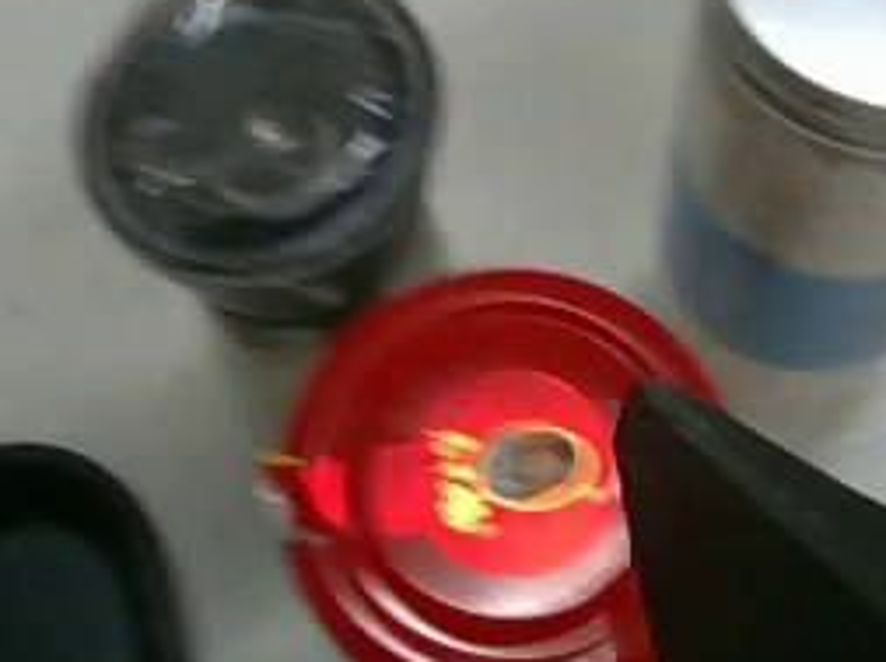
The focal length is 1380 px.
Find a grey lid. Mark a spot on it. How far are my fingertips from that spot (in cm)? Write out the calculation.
Where the fingertips would meet: at (240, 422), depth ≈ 14.9 cm
Grey lid: at (264, 127), depth ≈ 22.9 cm
Forward = object depth − fingertip depth = 22.9 − 14.9 = 8.0 cm
Right of the fingertips ≈ 0.1 cm
Down from the fingertips ≈ -3.8 cm
Total distance = √(forward² + right² + down²) = √(8.0² + 0.1² + (-3.8)²) = 8.9 cm
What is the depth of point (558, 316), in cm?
20.2
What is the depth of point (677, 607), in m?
0.128
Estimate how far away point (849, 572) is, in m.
0.091
